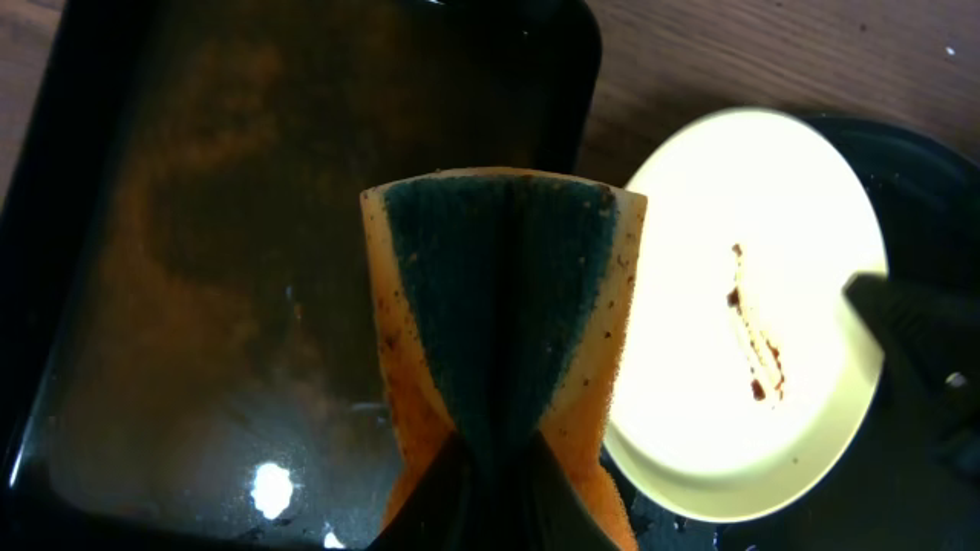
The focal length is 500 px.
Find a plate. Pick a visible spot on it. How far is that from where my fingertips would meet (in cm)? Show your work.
Where the fingertips would meet: at (488, 452), depth ~ 9.5 cm
Plate: at (751, 366), depth ~ 25.2 cm
Ahead = object depth - fingertip depth = 25.2 - 9.5 = 15.7 cm
Right of the fingertips ~ 13.2 cm
Down from the fingertips ~ 1.2 cm
Straight-line distance = sqrt(ahead**2 + right**2 + down**2) = sqrt(15.7**2 + 13.2**2 + 1.2**2) = 20.5 cm
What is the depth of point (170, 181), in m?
0.205
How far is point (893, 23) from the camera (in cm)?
28.0
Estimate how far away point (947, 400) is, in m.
0.220
